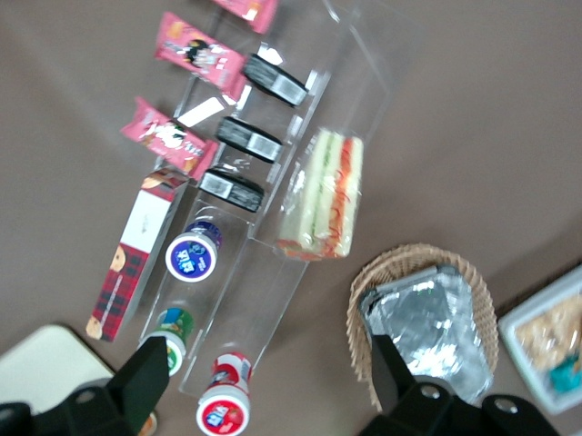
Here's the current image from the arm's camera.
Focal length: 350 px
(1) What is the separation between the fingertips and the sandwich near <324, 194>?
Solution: Approximately 0.199 meters.
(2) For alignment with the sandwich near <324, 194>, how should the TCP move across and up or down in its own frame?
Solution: 0.037 meters right, then 0.052 meters up.
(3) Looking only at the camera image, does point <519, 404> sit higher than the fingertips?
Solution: No.
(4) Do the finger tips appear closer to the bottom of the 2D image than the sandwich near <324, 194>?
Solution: Yes.
